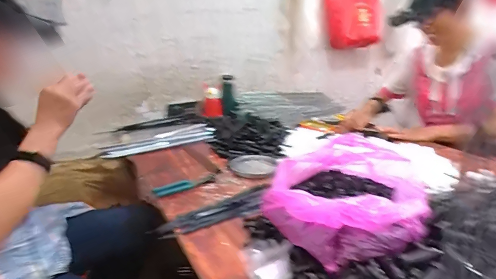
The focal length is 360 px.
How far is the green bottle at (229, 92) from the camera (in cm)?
163.9
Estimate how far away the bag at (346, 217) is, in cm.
63.6
